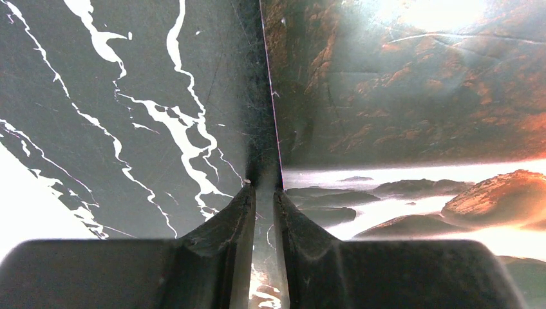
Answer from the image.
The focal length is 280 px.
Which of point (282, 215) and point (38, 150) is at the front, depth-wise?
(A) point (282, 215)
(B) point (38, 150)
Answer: (A)
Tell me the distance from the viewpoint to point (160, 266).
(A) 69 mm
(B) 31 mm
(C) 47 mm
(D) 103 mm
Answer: (B)
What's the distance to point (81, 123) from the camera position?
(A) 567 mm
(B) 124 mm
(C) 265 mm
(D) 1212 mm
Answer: (B)
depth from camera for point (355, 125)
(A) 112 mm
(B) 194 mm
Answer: (A)
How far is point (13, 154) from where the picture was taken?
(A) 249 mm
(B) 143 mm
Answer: (B)
